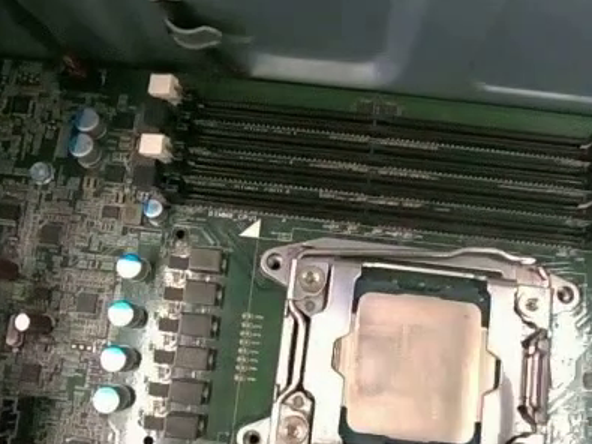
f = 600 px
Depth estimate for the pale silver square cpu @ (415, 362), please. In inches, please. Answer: 6.9 in
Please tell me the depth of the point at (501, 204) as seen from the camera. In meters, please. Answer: 0.193 m
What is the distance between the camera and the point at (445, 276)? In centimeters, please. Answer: 18.5 cm
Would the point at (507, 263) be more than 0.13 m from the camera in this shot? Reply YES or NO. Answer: YES
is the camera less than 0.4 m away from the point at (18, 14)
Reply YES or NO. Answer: YES
